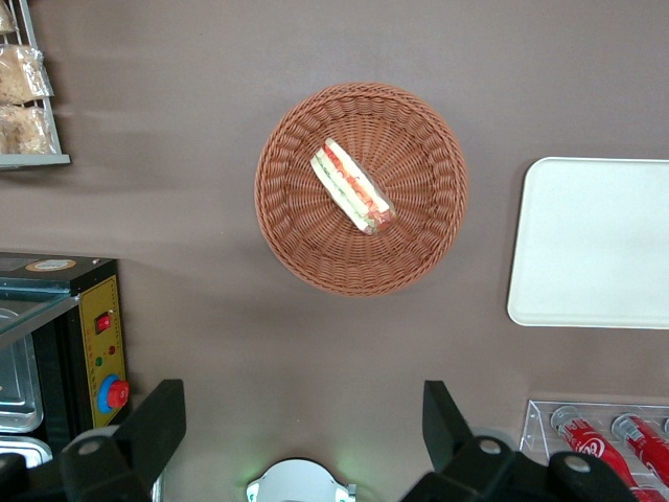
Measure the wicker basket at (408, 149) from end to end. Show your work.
True size ≈ 29.0 cm
Endpoints: (361, 84), (361, 295)
Apparent size = 295 - 84 = 211 px
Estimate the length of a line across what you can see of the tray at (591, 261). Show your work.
True size ≈ 26.5 cm
Endpoints: (588, 326), (591, 159)
Apparent size = √((591 - 588)² + (326 - 159)²) = 167 px
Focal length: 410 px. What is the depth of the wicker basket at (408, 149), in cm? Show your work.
Distance = focal length · true size / apparent size = 410 · 29.0 / 211 = 56.4 cm
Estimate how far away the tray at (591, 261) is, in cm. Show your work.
Distance = focal length · true size / apparent size = 410 · 26.5 / 167 = 65.1 cm
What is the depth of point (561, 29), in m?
0.552
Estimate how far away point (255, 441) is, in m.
0.730
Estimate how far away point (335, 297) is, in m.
0.657
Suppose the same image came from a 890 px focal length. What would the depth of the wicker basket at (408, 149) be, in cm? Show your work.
Distance = focal length · true size / apparent size = 890 · 29.0 / 211 = 122.3 cm
